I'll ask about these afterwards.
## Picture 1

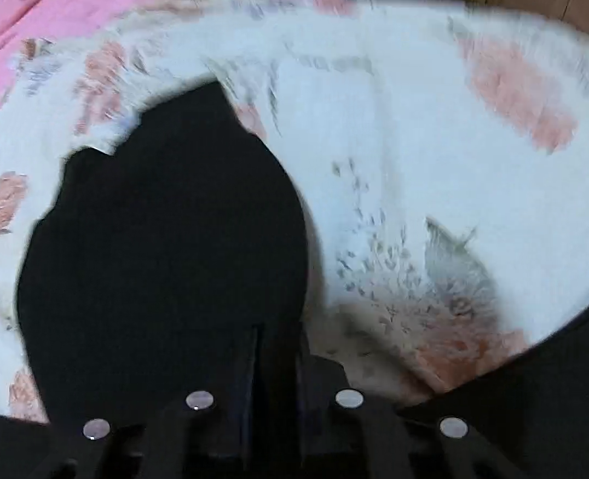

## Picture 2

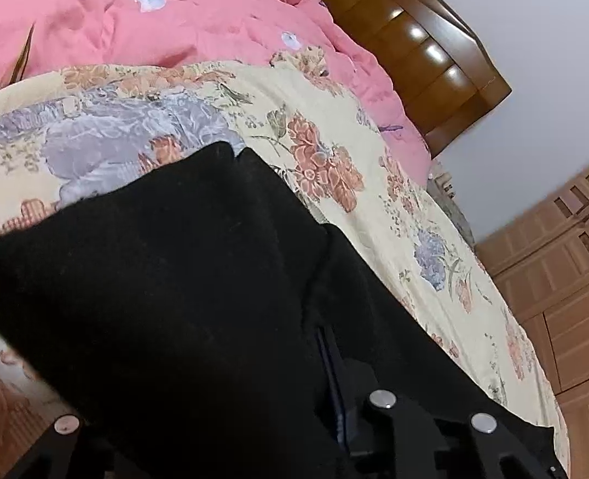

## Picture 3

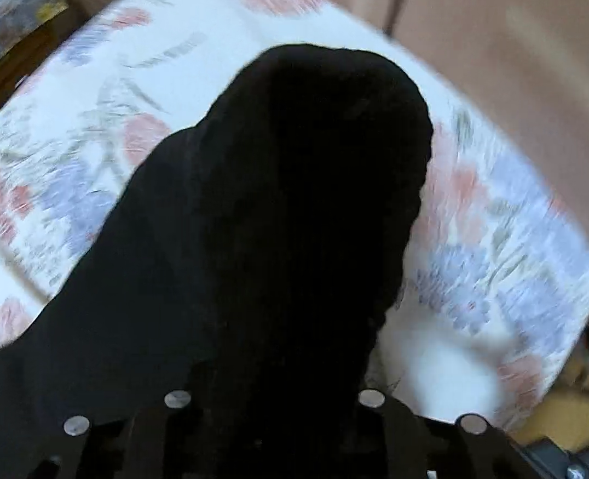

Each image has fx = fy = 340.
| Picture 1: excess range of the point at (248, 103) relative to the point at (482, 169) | 4 centimetres |
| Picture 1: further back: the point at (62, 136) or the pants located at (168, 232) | The point at (62, 136) |
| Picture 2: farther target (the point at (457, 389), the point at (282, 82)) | The point at (282, 82) |
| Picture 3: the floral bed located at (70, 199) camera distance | 23 centimetres |
